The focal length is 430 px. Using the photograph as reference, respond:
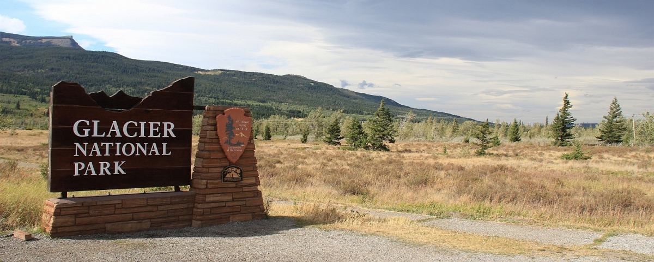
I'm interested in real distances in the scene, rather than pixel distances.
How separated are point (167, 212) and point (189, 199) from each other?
1.40ft

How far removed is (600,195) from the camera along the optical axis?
13.6m

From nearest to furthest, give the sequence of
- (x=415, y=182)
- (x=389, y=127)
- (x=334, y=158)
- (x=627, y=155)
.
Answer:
(x=415, y=182)
(x=334, y=158)
(x=627, y=155)
(x=389, y=127)

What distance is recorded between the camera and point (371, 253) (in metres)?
6.05

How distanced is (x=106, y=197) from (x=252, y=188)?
8.39ft

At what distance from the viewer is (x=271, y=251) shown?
19.7 feet

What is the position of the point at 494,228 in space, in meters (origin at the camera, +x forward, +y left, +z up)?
(9.19, -3.58, -2.09)

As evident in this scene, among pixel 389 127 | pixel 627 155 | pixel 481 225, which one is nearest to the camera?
pixel 481 225

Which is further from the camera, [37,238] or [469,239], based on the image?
[469,239]

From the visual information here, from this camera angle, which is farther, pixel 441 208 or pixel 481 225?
pixel 441 208

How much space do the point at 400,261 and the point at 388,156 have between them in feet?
93.0

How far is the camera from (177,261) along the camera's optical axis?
533 centimetres

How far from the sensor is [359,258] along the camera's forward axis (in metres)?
5.77

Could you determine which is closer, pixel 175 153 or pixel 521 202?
pixel 175 153

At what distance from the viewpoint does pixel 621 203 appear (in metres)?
12.3

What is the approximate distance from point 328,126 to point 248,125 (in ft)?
168

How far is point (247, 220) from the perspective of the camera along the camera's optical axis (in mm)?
8281

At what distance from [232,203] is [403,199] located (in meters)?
6.92

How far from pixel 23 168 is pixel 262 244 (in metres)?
17.0

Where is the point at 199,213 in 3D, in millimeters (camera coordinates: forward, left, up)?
(7715, 2285, -1473)

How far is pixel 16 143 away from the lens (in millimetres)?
45562

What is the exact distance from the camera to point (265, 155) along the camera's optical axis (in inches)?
1240

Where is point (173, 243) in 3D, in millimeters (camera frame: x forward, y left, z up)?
(6242, 2229, -1635)
